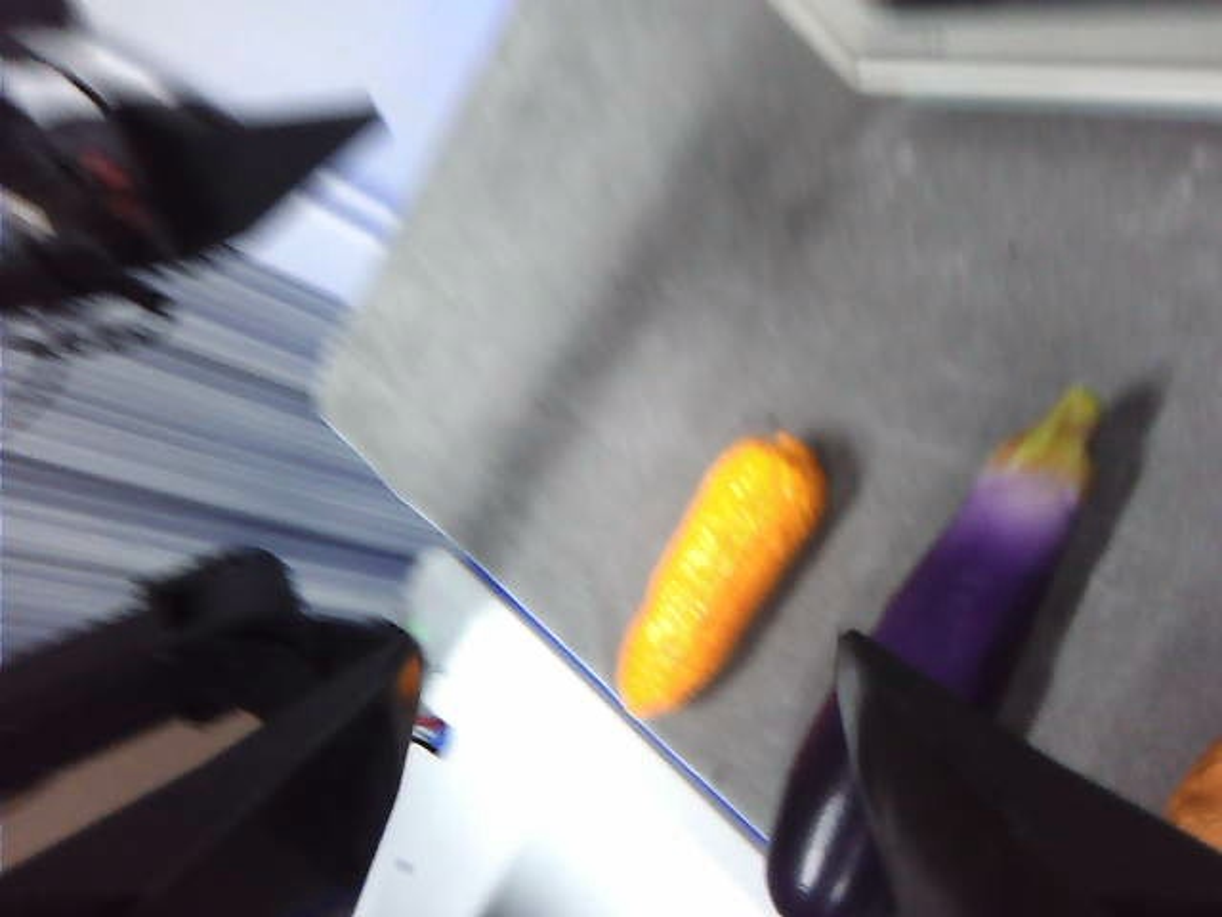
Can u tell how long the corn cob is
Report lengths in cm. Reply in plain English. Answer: At its longest, the corn cob measures roughly 13.7cm.
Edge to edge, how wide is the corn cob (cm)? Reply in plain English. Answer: The breadth of the corn cob is about 4.8cm.
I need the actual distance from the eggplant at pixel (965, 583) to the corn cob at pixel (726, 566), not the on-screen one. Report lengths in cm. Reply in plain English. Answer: Going straight from the eggplant to the corn cob covers 9.9cm.
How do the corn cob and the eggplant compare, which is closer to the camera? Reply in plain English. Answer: Looking at the corn cob and the eggplant, the camera sits closer to the eggplant.
